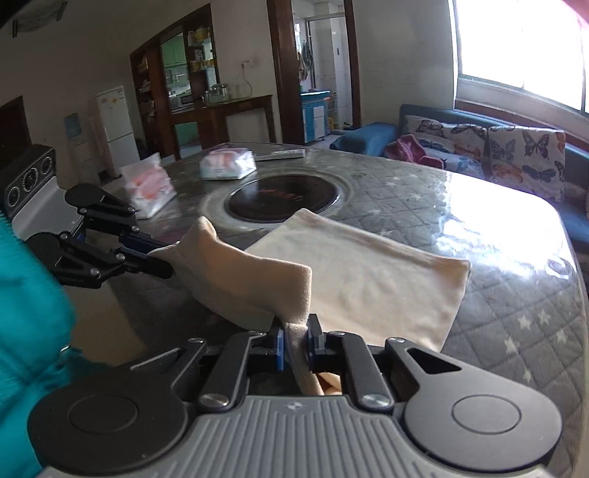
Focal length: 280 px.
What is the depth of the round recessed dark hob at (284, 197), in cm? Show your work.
True size ≈ 23.5 cm
Edge pixels: (225, 208), (337, 188)
Size in pixels = √((337 − 225)² + (208 − 188)²) = 114 px
Depth = focal length × true size ÷ size in pixels = 280 × 23.5 ÷ 114 = 57.7 cm
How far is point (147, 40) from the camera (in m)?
2.765
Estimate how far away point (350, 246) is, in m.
0.380
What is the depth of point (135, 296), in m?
0.344
